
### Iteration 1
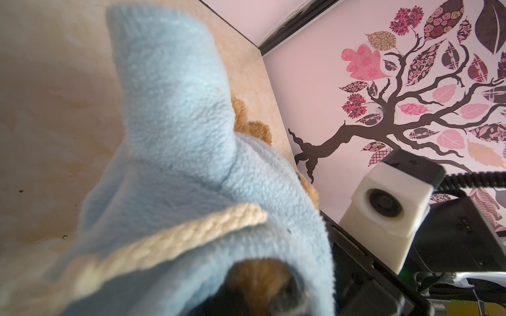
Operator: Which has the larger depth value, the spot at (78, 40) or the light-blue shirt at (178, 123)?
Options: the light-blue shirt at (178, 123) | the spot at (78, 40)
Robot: the spot at (78, 40)

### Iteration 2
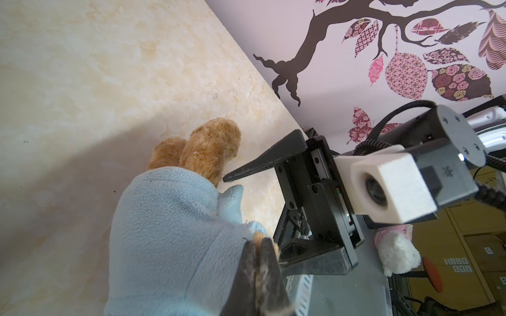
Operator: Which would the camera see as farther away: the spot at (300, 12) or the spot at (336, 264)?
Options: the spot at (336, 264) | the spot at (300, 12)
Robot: the spot at (300, 12)
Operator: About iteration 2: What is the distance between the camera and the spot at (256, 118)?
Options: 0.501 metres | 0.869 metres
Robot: 0.501 metres
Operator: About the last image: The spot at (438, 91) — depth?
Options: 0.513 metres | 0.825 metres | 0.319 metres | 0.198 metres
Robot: 0.513 metres
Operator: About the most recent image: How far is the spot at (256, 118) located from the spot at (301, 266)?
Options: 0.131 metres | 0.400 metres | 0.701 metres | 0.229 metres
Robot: 0.400 metres
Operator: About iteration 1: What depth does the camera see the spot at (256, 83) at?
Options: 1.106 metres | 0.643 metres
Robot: 0.643 metres
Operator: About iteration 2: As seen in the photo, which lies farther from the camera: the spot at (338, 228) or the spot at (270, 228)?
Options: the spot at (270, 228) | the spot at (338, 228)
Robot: the spot at (270, 228)
